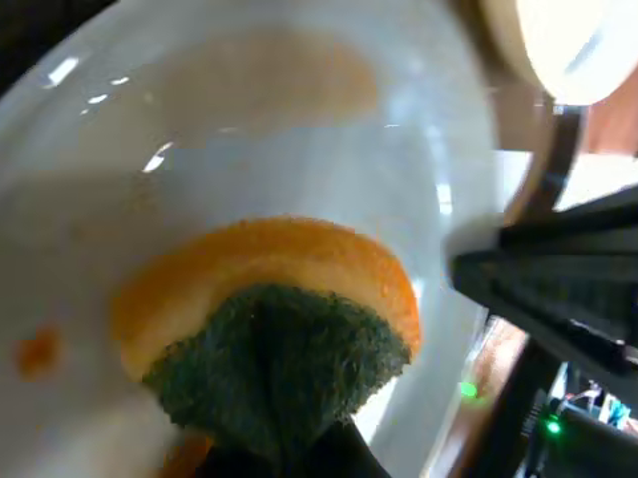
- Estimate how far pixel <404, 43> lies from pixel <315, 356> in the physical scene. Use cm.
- Best guess: 10.9 cm.
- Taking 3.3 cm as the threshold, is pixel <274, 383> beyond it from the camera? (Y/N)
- Y
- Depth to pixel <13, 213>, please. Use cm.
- That's 7.1 cm.
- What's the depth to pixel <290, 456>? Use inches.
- I'd say 2.4 in.
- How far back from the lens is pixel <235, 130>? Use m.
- I'd estimate 0.099 m.
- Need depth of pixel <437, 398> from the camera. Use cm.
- I'd say 20.9 cm.
